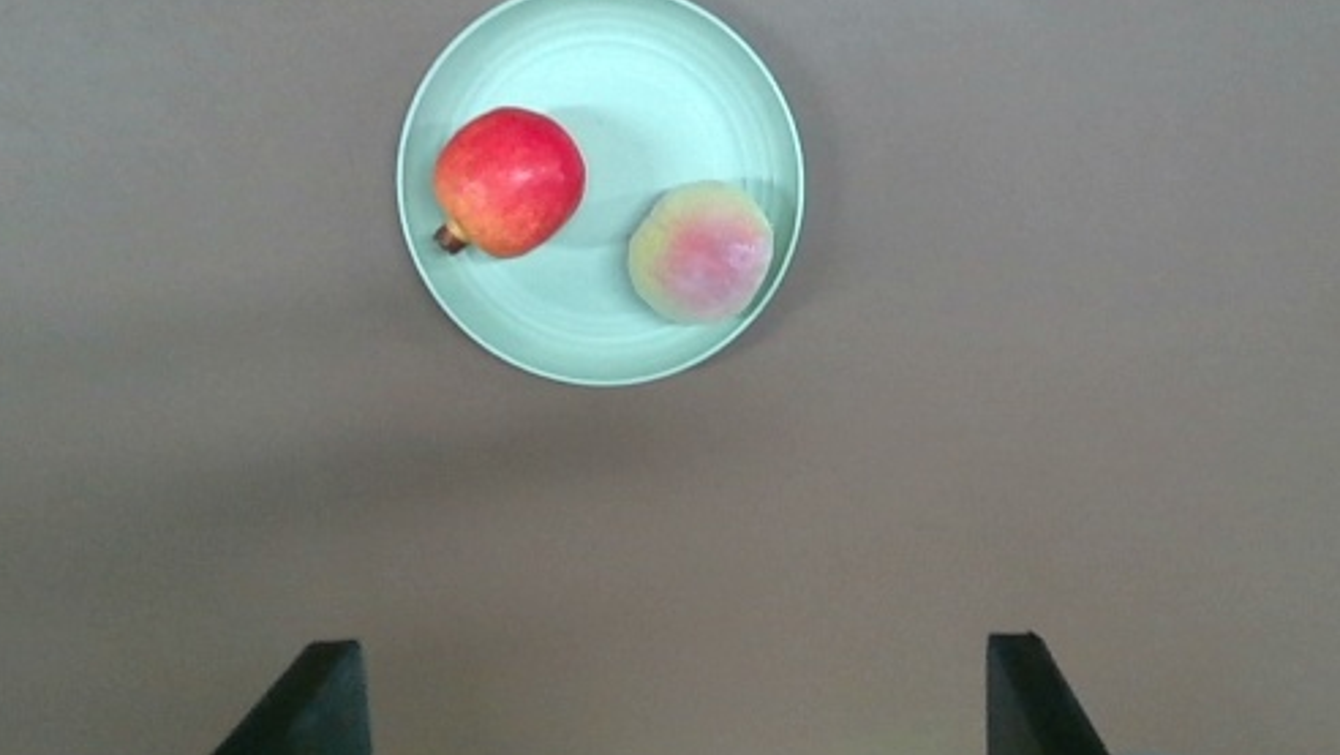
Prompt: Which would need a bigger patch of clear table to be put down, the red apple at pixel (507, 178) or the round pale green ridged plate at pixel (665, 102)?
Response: the round pale green ridged plate

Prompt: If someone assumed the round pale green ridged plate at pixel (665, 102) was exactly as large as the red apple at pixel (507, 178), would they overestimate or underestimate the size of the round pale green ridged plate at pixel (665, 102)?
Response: underestimate

